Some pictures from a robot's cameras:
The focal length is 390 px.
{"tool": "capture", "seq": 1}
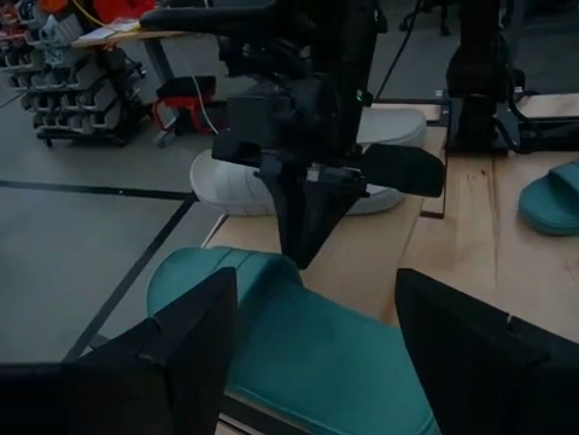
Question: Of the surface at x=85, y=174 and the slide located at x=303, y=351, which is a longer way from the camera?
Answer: surface at x=85, y=174

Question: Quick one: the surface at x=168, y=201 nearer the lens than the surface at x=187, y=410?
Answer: no

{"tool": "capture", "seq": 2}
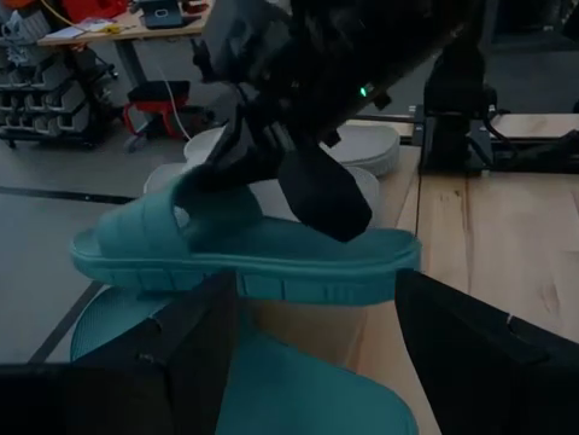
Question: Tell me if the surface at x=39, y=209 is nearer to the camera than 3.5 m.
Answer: yes

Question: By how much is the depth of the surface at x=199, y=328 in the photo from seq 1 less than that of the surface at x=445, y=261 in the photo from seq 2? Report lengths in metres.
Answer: 0.447

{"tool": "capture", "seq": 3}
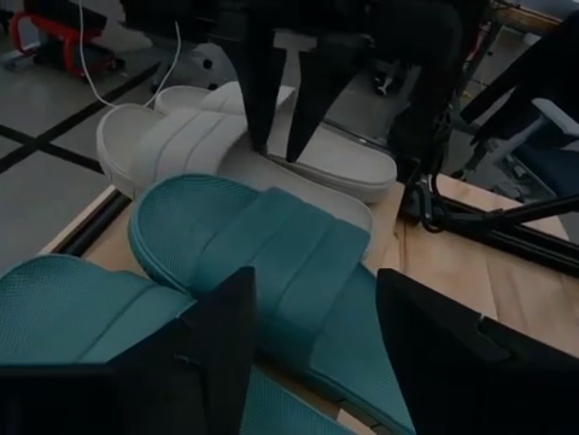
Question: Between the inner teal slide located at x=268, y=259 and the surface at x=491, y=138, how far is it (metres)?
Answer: 2.351

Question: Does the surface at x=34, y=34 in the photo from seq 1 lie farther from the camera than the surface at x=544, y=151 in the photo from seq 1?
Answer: yes

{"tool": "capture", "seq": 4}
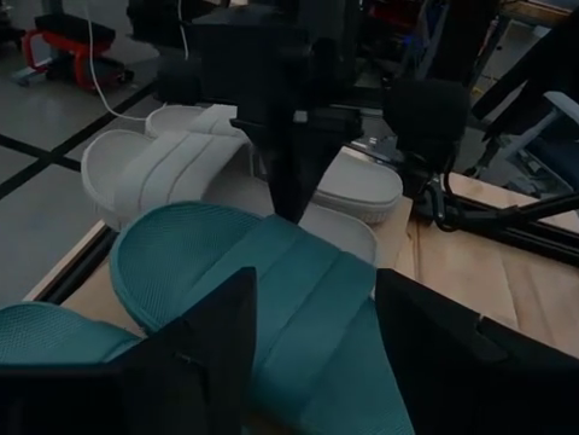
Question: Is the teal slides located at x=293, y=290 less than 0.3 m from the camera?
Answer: yes

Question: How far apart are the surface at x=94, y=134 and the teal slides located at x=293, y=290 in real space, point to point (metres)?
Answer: 2.180

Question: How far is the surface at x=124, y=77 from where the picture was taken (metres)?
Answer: 2.509

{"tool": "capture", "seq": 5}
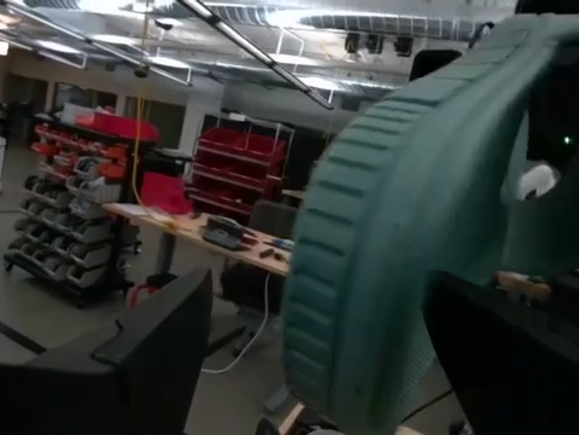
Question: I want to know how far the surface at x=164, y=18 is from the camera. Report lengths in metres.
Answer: 4.997

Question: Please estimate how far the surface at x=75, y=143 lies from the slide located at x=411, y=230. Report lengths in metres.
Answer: 3.048

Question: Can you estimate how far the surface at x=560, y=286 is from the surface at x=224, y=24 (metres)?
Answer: 4.240

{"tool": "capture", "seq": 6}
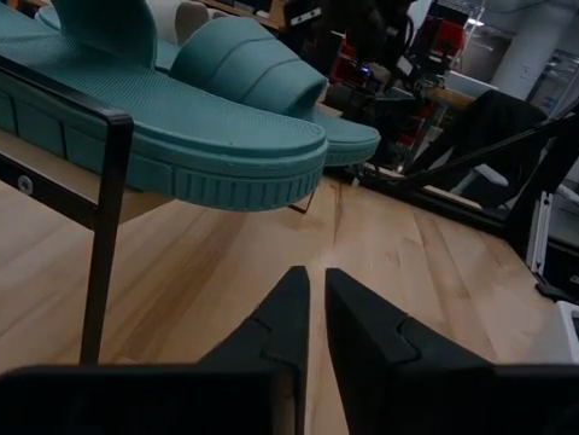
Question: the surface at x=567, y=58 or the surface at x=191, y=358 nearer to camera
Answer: surface at x=191, y=358

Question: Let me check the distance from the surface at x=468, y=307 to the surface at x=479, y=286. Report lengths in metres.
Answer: 0.076

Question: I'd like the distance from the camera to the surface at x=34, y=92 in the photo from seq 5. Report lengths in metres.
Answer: 5.192

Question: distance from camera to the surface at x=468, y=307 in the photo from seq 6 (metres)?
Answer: 0.478

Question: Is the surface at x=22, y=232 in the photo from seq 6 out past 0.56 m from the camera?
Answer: no

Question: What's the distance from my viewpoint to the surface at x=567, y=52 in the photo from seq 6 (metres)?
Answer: 3.964

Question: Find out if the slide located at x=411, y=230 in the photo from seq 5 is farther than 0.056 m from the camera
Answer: yes

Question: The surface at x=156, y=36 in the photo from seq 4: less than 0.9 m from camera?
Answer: no

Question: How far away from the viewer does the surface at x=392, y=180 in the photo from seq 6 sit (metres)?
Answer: 0.752

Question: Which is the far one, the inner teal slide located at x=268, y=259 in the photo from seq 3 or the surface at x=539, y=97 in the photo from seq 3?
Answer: surface at x=539, y=97 in the photo from seq 3

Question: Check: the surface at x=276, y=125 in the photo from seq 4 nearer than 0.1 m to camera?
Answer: no

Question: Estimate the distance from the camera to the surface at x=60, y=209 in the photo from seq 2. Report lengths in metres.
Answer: 2.295

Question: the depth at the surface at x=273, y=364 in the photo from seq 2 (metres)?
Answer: 0.261

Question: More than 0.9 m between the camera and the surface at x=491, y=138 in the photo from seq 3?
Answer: yes

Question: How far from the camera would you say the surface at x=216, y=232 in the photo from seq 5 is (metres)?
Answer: 2.214

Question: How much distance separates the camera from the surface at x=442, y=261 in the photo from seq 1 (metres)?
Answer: 0.524

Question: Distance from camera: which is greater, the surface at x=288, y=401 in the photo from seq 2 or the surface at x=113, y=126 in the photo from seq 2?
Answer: surface at x=113, y=126 in the photo from seq 2

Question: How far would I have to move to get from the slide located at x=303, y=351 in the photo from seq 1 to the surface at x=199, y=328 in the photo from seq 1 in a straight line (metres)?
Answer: 0.229

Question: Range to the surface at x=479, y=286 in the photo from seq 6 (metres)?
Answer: 0.539

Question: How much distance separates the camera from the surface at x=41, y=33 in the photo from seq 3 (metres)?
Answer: 2.223

